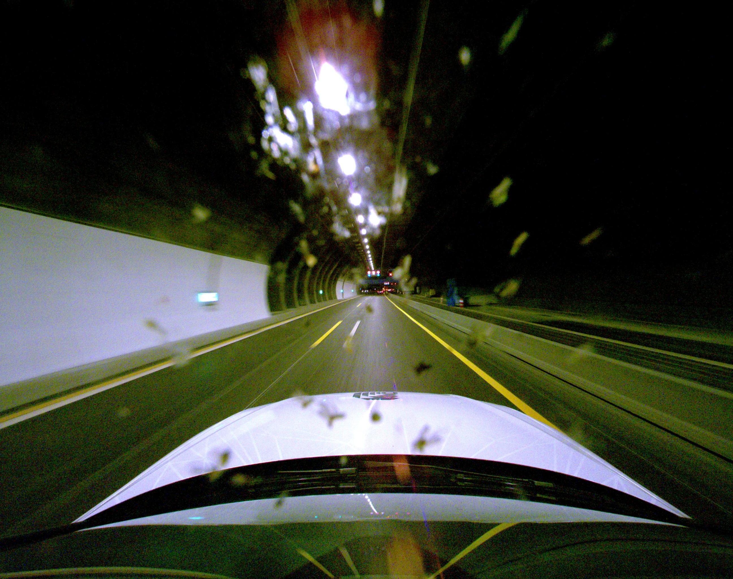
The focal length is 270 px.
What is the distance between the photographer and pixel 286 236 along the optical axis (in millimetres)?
15976

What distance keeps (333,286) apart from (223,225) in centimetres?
3339

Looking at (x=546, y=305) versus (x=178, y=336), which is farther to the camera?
(x=546, y=305)

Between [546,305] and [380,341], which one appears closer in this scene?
[380,341]

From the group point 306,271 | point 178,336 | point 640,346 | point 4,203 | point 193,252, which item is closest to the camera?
point 4,203

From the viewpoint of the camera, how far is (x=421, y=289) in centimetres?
6485

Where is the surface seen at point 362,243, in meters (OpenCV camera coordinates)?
(-1.10, -5.42, 33.89)

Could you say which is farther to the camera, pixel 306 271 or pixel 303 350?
pixel 306 271

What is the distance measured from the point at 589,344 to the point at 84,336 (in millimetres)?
12049

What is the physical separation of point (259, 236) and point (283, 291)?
6461mm

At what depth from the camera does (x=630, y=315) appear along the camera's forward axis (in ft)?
36.0

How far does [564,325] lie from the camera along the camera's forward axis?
10.6m

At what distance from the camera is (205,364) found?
5752 mm

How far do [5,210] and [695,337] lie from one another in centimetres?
1564

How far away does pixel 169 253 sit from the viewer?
8.42m

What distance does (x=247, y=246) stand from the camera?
1285 cm

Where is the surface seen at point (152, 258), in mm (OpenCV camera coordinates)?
(-6280, -837, 7842)

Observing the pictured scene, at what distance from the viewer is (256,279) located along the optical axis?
14.8 m

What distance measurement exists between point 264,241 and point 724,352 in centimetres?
1595

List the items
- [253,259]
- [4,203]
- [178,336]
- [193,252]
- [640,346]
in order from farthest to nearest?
[253,259]
[193,252]
[178,336]
[640,346]
[4,203]

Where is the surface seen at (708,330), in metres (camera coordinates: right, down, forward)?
(10.08, 1.25, 8.22)

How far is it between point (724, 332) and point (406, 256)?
142ft

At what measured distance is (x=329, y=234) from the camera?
2349cm
